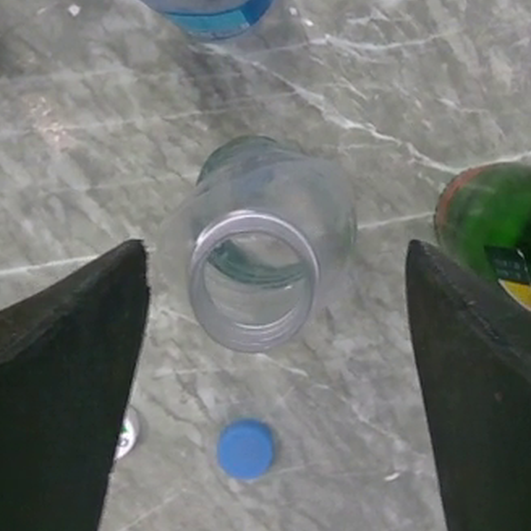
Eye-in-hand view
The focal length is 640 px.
Input: If a cursor moved straight across the picture from left to right, would it pass the blue cap seen at (246,439) before the green bottle seen at (528,229)?
Output: Yes
Input: Suppose a calibration error shifted a marker from the green bottle seen at (528,229) to the blue cap seen at (246,439). In which direction is the shift, right or left?
Output: Left
